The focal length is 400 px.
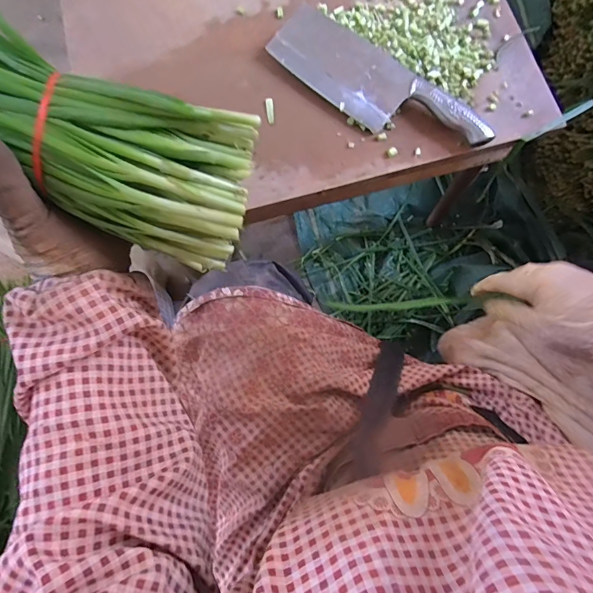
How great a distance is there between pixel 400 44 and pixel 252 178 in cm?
25.7

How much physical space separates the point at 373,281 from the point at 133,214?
23.85 inches

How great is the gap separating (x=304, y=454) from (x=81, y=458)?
0.209m

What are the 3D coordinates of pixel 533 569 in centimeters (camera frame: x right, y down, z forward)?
(9.3, 10.8, 15.6)

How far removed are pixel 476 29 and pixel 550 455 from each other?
51.4 centimetres

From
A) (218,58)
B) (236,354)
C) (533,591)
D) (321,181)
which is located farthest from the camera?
(218,58)

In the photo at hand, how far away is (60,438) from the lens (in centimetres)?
25.4

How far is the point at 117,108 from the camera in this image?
250mm

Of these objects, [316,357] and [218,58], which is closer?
[316,357]

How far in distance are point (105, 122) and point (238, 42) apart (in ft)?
1.186

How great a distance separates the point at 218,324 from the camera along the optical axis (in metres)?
0.429

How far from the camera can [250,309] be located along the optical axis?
43.4 centimetres

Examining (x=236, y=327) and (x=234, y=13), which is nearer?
(x=236, y=327)

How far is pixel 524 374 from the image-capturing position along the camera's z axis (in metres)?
0.432

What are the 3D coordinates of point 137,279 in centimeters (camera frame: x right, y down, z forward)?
(-12.2, -1.3, 30.5)

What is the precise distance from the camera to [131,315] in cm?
27.5

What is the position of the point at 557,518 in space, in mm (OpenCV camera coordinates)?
(135, 115, 203)

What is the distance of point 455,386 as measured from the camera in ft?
1.494

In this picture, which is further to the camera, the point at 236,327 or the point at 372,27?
the point at 372,27

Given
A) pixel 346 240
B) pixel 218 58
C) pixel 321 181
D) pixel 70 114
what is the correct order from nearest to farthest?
pixel 70 114, pixel 321 181, pixel 218 58, pixel 346 240

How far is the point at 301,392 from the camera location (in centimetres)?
41.2

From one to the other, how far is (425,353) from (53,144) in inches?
26.79

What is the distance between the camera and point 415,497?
252 millimetres
